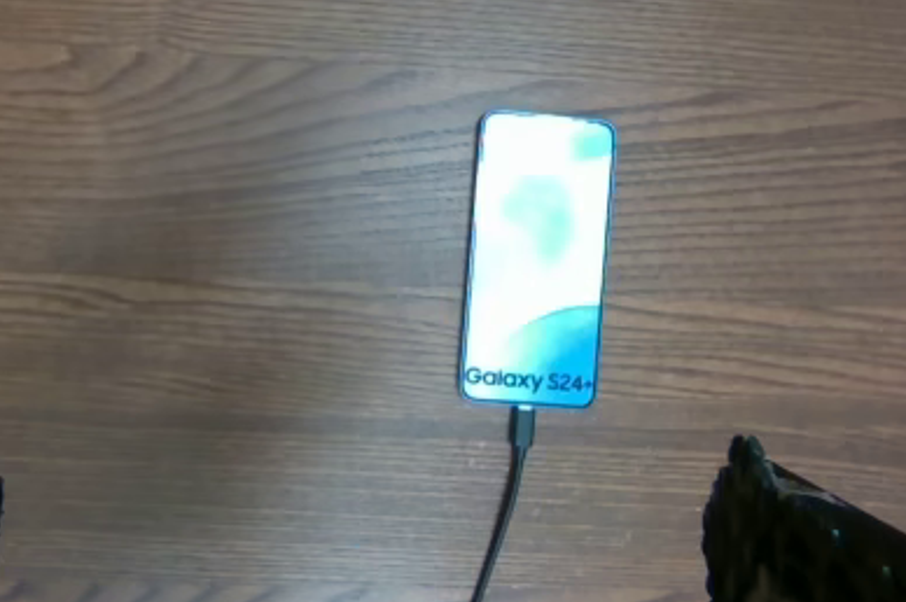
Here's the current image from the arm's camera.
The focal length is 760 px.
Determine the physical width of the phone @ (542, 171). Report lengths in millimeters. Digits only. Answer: 75
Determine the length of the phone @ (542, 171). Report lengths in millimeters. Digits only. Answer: 158
